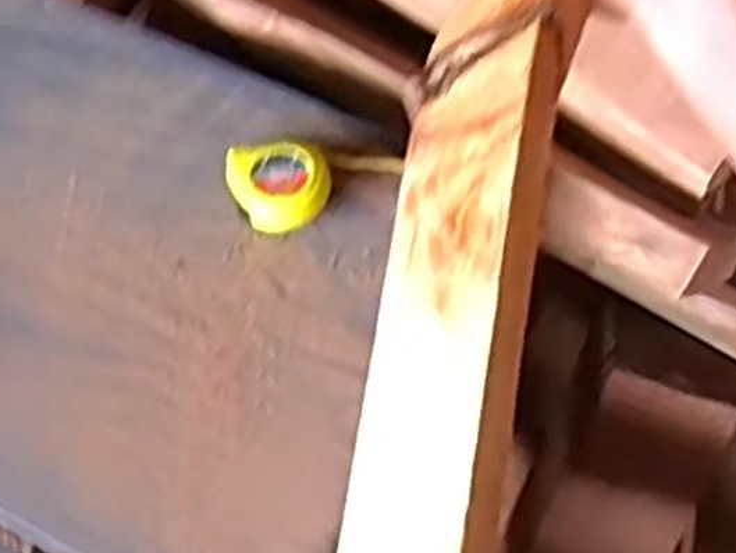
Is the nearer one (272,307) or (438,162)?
(438,162)

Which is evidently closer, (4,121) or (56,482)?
(56,482)

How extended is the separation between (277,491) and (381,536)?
32.4 cm

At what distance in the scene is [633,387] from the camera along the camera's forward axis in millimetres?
932

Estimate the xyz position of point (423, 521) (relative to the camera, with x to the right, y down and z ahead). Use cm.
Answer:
(1.9, 8.4, 36.3)

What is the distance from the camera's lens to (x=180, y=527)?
2.183 ft

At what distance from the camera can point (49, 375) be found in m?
0.717

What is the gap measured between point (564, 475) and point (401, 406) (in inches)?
24.01

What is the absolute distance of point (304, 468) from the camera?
692mm

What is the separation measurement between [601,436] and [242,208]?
1.296ft

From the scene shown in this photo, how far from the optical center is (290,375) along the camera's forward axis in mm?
726

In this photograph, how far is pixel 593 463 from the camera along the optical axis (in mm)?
949

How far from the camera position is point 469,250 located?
0.380m

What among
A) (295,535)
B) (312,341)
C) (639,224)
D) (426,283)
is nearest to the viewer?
(426,283)

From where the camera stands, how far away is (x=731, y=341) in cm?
93.1

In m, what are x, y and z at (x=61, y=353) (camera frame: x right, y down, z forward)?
(-0.214, 0.053, 0.726)

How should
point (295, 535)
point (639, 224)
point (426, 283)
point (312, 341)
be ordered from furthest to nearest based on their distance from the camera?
point (639, 224), point (312, 341), point (295, 535), point (426, 283)

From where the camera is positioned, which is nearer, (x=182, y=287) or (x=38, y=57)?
(x=182, y=287)

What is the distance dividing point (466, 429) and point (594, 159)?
615 millimetres

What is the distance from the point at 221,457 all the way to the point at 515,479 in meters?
0.507

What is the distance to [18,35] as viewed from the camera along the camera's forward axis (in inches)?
34.79

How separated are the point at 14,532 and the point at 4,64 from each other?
1.342 ft

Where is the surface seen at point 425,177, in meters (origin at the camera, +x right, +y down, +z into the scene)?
(0.021, -0.037, 0.400)
